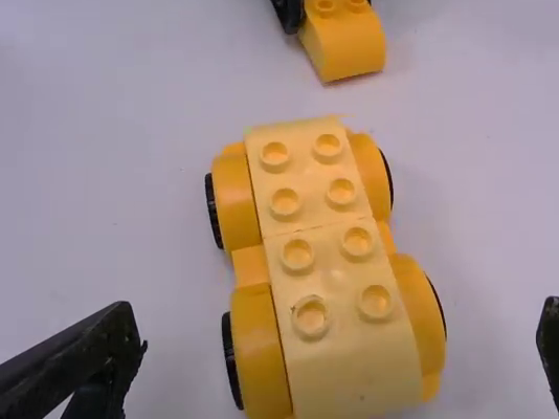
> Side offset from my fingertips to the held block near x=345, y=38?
0.3 centimetres to the right.
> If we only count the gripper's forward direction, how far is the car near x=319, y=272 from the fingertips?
1.4 centimetres.
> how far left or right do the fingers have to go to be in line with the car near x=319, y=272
0.5 centimetres to the left.
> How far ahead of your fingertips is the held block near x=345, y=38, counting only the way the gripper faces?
12.4 centimetres.
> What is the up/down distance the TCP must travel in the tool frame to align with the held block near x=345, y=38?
4.6 centimetres up.
